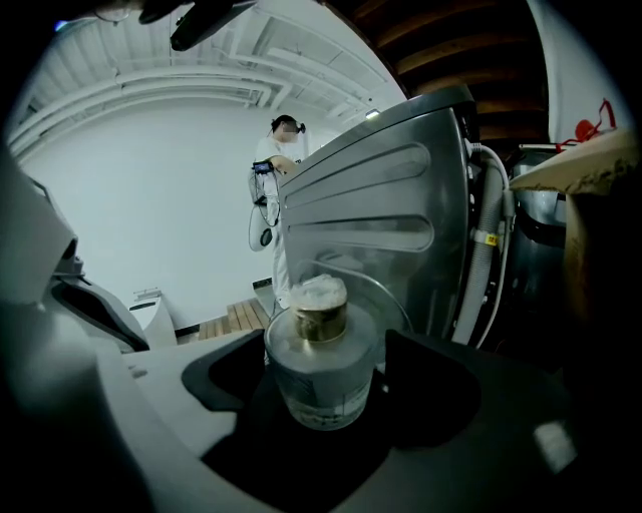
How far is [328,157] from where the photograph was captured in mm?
274

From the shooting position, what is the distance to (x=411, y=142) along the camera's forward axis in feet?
0.487

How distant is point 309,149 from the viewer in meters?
1.895

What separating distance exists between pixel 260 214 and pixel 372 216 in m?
1.233

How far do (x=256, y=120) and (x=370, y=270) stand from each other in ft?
7.302

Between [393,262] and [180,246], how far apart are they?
1.856 metres

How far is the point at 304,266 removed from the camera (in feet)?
1.459

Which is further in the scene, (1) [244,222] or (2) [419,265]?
(1) [244,222]

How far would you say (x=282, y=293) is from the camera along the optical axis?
1338 mm

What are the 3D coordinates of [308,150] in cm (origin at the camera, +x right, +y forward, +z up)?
(-17.2, 188.8, 147.6)

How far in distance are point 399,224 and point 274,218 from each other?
1117 millimetres

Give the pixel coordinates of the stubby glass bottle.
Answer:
(322, 386)

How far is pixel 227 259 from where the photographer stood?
1534 millimetres

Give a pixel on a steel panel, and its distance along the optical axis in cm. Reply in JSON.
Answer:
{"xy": [401, 199], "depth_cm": 18.3}

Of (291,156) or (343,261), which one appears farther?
(291,156)

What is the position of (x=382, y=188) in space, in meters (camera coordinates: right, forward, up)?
(0.090, 0.201, 0.097)

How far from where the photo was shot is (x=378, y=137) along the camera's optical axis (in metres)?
0.182

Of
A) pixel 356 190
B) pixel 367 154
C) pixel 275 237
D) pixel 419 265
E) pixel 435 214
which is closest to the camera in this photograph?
pixel 435 214

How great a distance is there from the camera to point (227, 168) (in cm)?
137.6
